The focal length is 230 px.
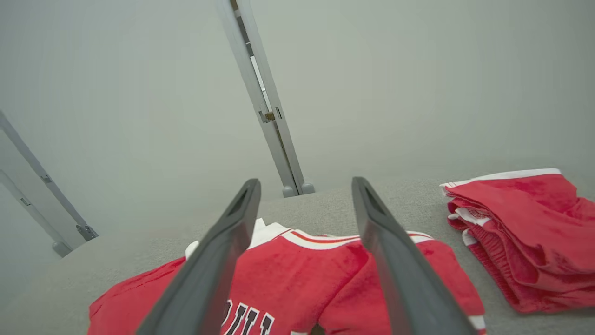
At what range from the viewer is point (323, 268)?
0.597 ft

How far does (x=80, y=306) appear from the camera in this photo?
0.33 m

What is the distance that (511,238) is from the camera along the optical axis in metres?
0.18

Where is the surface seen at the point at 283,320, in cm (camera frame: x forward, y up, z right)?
(17.5, -11.9, -1.0)

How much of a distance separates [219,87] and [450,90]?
61.6cm

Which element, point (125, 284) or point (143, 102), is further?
point (143, 102)

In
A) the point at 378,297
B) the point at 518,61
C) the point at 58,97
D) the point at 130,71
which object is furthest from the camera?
the point at 58,97

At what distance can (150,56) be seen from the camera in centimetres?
65.0

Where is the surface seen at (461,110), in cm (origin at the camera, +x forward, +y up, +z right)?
(58.8, 14.5, 43.0)

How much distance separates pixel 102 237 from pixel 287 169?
1.703ft

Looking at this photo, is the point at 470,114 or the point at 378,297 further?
the point at 470,114

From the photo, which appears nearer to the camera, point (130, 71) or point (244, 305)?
point (244, 305)

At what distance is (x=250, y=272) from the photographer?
21.5 cm

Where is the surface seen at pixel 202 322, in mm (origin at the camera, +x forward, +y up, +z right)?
(57, -39, -24)

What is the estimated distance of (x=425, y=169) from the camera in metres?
0.67

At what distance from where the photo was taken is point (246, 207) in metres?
0.09

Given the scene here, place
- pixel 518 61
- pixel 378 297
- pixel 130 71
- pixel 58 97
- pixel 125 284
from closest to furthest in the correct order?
pixel 378 297 < pixel 125 284 < pixel 518 61 < pixel 130 71 < pixel 58 97

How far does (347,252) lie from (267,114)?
56.0 cm

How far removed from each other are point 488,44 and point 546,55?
0.467 feet

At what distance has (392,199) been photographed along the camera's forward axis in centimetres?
36.1

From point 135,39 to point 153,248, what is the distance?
0.59m

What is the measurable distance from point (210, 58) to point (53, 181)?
91.5cm

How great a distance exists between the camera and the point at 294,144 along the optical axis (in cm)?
70.3
